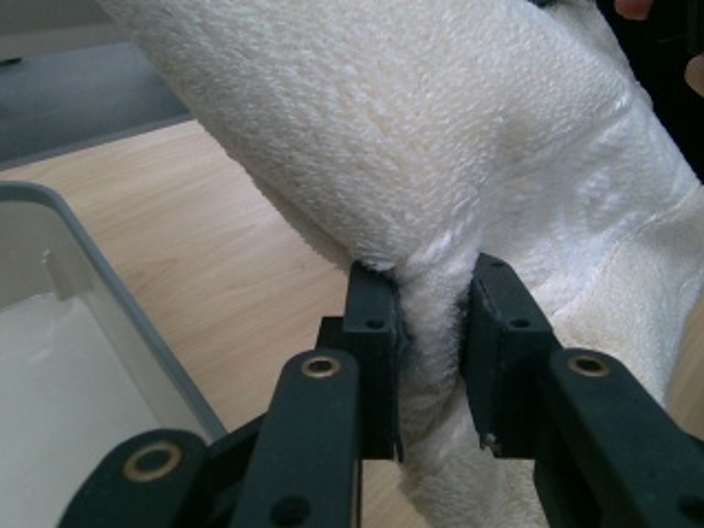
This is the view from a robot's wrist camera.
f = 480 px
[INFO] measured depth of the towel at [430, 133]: 3.3 inches
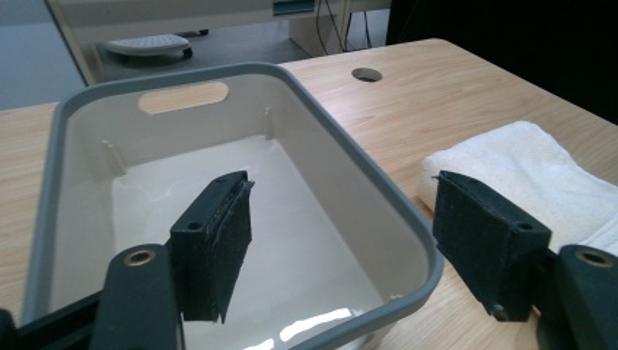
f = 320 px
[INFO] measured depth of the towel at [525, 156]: 11.8 inches
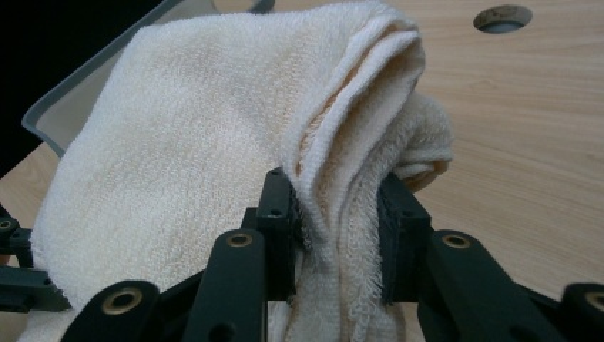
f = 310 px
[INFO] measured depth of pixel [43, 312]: 5.4 inches
